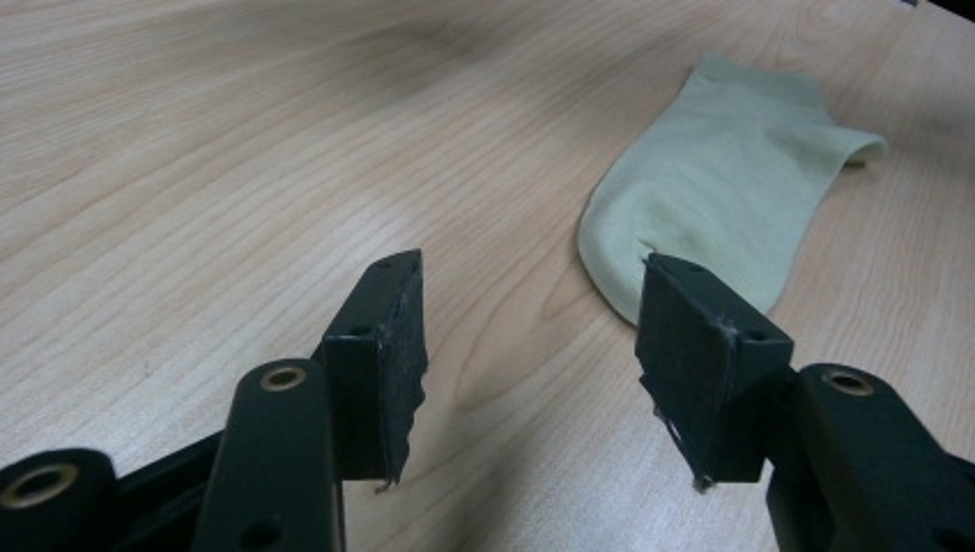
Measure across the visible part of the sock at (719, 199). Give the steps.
Real size ≈ 7.5 cm
Edge pixels: (639, 140), (795, 256)
Size in the image = √((795 - 639)² + (256 - 140)²) = 194 px
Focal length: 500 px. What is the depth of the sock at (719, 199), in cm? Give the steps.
Depth = focal length × real size / size in the image = 500 × 7.5 / 194 = 19.3 cm
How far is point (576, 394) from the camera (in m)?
0.138
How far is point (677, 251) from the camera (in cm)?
16.9
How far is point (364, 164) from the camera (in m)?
0.174
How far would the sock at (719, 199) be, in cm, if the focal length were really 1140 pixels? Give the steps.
Depth = focal length × real size / size in the image = 1140 × 7.5 / 194 = 44.1 cm
